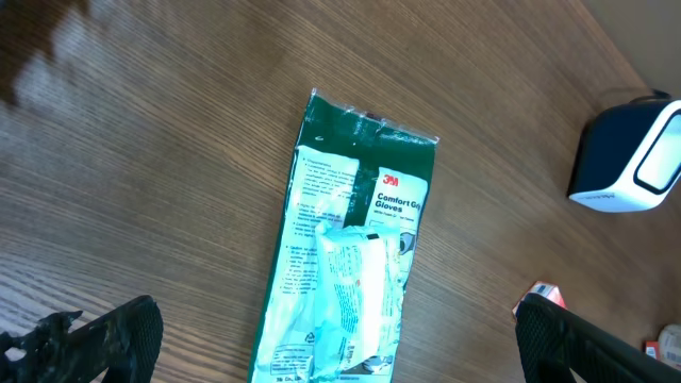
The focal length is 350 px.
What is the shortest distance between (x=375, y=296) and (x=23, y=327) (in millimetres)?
230

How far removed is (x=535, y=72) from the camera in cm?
38.7

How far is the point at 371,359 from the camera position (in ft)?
0.98

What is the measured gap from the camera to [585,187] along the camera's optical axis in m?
0.39

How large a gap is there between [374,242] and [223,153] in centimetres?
13.0

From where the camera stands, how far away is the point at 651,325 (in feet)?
1.64

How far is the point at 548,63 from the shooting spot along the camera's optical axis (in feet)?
1.30

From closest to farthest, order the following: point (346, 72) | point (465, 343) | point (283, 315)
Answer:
point (283, 315)
point (346, 72)
point (465, 343)

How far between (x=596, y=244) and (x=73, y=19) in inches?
22.70

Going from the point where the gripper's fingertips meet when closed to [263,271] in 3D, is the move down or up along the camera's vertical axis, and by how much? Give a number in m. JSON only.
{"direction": "down", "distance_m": 0.029}

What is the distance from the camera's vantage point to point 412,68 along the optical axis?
1.055 feet

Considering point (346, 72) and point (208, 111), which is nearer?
point (208, 111)

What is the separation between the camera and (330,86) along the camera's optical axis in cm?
29.0

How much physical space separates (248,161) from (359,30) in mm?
149

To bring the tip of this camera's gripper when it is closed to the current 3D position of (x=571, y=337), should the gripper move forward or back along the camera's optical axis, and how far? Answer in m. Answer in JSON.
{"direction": "back", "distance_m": 0.023}

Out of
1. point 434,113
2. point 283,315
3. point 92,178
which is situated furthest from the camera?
point 434,113

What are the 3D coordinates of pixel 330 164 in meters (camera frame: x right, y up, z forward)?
(-0.008, 0.023, 0.278)

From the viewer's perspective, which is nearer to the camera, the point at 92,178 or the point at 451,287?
the point at 92,178

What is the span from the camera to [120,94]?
231 millimetres

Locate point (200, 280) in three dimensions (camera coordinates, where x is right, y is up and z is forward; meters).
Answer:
(-0.104, -0.065, 0.255)

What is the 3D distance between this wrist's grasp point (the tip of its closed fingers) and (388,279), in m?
0.18

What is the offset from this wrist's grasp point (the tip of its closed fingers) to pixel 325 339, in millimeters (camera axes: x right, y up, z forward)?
(-11, -82, 176)

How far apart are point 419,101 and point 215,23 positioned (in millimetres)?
186

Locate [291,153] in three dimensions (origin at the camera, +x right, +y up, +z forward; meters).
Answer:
(-0.040, 0.031, 0.279)

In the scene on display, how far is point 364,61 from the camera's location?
30.2 cm

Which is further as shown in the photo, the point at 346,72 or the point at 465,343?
the point at 465,343

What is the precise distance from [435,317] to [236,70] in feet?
0.95
